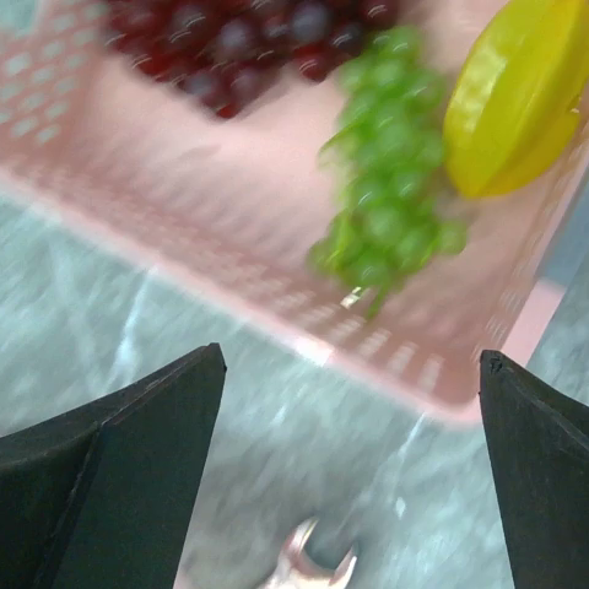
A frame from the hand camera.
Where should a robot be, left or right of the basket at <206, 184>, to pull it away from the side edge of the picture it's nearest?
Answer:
Right
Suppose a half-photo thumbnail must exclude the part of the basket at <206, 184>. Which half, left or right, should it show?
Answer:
Right
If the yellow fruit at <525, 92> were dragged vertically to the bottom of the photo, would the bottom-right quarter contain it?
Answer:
Yes
